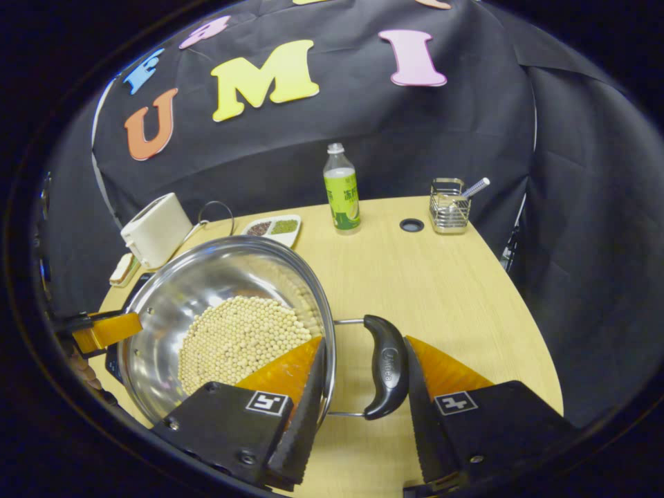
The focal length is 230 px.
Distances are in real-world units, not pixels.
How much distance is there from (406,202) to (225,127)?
0.650m

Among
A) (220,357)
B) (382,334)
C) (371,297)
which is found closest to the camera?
(382,334)

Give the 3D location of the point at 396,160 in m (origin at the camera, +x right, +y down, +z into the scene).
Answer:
(0.195, -0.320, 0.626)

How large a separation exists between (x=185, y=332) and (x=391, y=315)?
28.8 centimetres

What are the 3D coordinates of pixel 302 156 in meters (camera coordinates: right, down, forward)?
(-0.100, -0.329, 0.643)

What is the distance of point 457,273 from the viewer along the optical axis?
12.99 inches

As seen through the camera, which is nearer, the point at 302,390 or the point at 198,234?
the point at 302,390

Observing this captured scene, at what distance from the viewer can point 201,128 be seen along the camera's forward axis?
56.5cm

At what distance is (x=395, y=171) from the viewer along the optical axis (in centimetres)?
65.3

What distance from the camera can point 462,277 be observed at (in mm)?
321

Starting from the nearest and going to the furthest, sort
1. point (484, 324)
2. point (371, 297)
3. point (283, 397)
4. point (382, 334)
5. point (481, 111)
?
point (283, 397) < point (382, 334) < point (484, 324) < point (371, 297) < point (481, 111)

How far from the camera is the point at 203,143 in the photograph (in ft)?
1.976

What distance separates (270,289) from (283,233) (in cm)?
28.9

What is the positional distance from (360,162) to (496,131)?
0.494 meters

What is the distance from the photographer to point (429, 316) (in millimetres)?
279

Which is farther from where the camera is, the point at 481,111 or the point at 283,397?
the point at 481,111

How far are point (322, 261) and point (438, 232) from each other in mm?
251

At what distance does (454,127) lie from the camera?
0.520 meters

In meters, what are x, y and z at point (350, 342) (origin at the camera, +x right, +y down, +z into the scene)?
(0.021, 0.142, 0.273)

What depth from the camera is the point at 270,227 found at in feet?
1.765

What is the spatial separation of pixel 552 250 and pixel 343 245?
67.8 centimetres

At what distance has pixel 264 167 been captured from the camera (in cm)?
67.0

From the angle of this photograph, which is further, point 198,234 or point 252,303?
point 198,234
